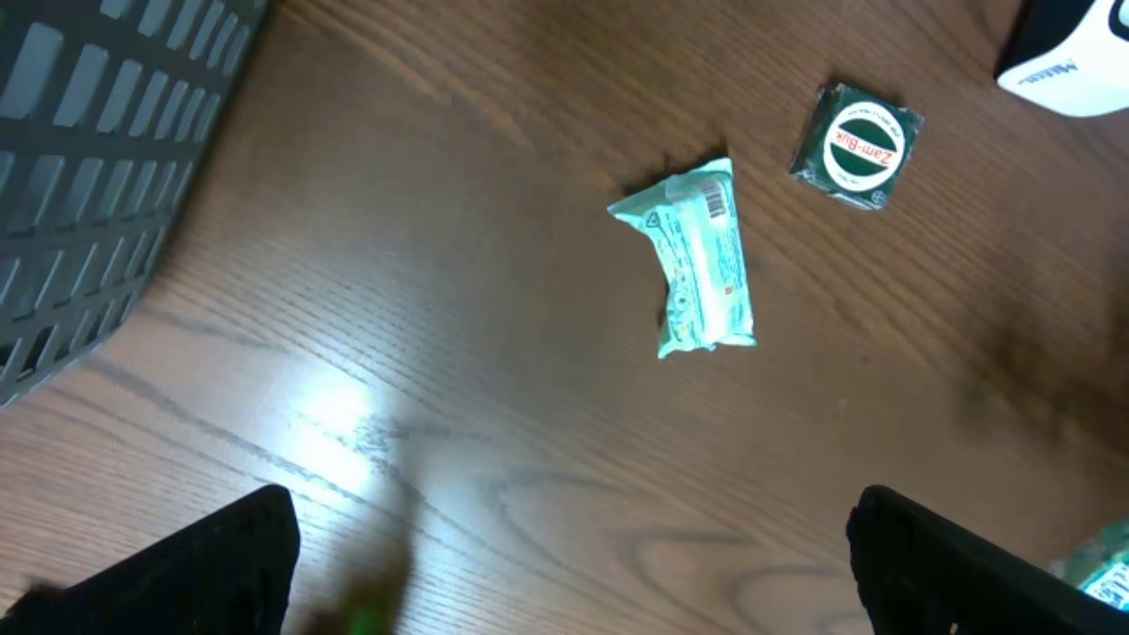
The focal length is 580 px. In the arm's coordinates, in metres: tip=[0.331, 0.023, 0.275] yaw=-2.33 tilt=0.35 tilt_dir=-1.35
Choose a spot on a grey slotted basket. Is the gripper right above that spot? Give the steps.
Grey slotted basket: at (119, 67)
Going straight down, the gripper lands at: (480, 297)
Error right in the picture ≈ -0.131 m
Error up in the picture ≈ 0.102 m
Picture right, in the arm's axes = (cos(yaw), sin(yaw)) = (cos(-2.33), sin(-2.33)) = (-0.688, -0.725)
Picture up, in the arm's axes = (-sin(yaw), cos(yaw)) = (0.725, -0.688)
Move = error right * picture right + error up * picture up = -0.131 * (-0.688, -0.725) + 0.102 * (0.725, -0.688) = (0.164, 0.025) m
New position = tip + move = (0.331, 0.023) + (0.164, 0.025) = (0.495, 0.048) m
Length of the move = sqrt(0.164^2 + 0.025^2) = 0.166 m
Lined up (within 0.02 m)? 0.166 >= 0.02, so no
